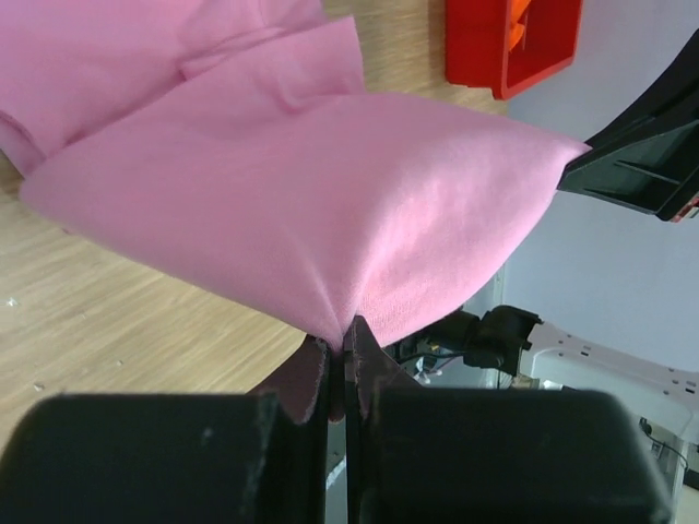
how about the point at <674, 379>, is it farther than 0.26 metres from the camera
Yes

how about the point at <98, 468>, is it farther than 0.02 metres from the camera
Yes

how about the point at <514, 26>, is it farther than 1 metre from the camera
No

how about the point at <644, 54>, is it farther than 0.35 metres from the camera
Yes

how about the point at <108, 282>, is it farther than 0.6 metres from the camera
No

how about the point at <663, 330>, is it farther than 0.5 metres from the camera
Yes

